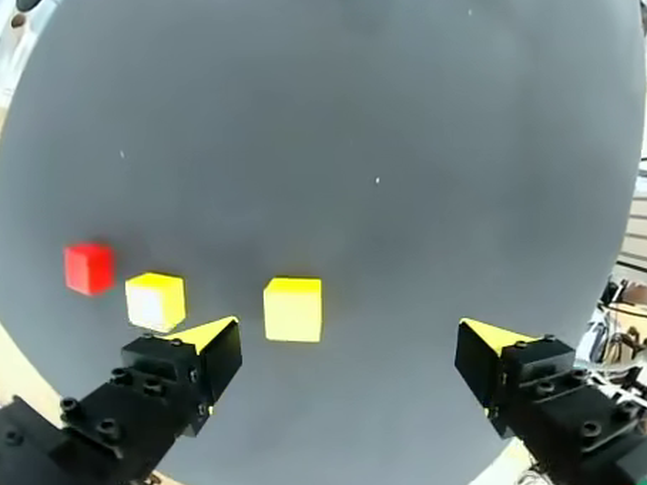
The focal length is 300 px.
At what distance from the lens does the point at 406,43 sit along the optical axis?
0.534 ft

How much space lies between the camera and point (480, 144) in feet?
0.559

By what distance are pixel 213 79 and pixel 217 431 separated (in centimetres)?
28.1

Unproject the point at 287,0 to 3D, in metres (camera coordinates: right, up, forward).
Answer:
(-0.030, 0.170, 0.162)

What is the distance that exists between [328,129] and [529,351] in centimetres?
15.9

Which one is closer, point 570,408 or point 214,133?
point 570,408

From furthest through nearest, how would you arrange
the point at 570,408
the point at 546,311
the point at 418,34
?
the point at 546,311
the point at 418,34
the point at 570,408

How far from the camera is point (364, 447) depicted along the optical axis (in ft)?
0.690

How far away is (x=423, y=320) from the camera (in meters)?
0.190

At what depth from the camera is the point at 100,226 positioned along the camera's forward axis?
0.634 ft

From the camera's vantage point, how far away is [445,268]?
0.184 meters

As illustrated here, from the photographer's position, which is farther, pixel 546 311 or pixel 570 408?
pixel 546 311

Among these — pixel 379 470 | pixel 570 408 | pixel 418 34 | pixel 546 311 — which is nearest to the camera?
pixel 570 408

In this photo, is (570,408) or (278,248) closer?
(570,408)

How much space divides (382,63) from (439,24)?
57 millimetres

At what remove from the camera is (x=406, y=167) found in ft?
0.577

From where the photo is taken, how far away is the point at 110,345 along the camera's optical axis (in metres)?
0.209

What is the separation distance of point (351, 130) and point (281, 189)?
56 millimetres

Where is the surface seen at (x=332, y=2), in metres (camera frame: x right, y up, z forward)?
(0.003, 0.167, 0.160)

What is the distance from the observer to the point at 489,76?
0.532 feet

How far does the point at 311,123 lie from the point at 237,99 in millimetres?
53

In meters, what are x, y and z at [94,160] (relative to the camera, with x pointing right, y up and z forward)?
(-0.189, 0.060, 0.186)

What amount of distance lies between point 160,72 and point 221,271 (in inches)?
6.11
